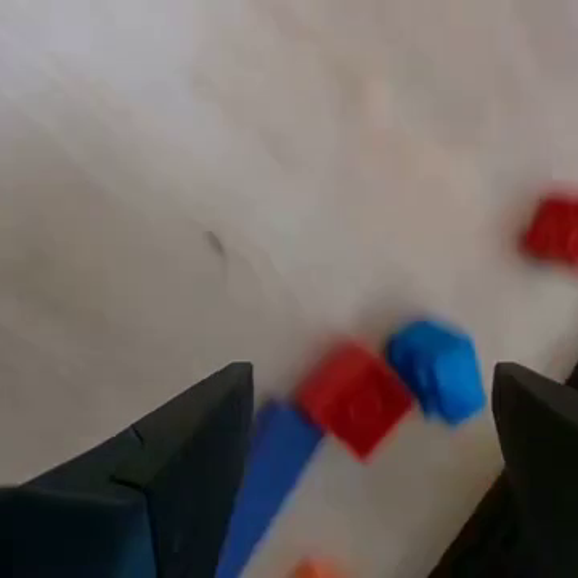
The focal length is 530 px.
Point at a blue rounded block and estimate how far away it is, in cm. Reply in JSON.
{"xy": [429, 350], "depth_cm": 20.2}
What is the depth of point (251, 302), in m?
0.185
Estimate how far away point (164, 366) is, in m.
0.177
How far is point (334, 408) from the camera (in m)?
0.184
